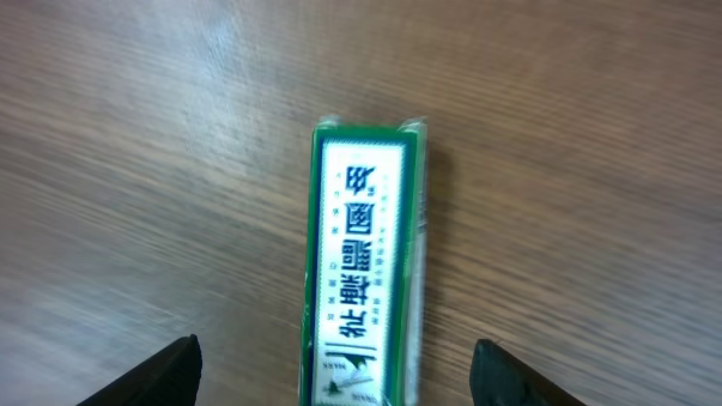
alignment offset from the gripper's centerline to the small green-white box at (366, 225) - Right by 0.9cm; up by 2.1cm.
forward distance from the gripper tips along the approach axis to the small green-white box - 3.0cm.
